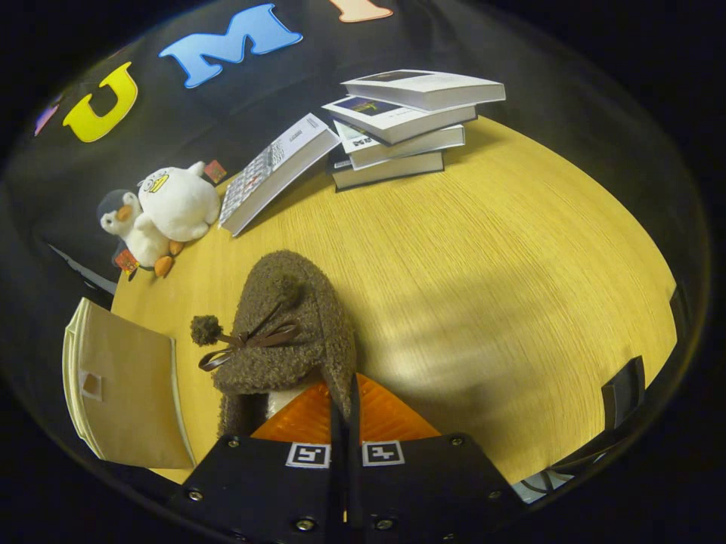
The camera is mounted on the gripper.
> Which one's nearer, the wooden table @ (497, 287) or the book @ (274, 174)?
That's the wooden table.
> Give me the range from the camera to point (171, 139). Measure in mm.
Approximately 448 mm.
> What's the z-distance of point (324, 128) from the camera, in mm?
That's 288 mm.
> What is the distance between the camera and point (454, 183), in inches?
Looks like 11.5 in.
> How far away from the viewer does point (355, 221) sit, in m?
The camera is 0.309 m from point (355, 221).
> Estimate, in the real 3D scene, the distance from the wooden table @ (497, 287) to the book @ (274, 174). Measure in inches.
13.0 in
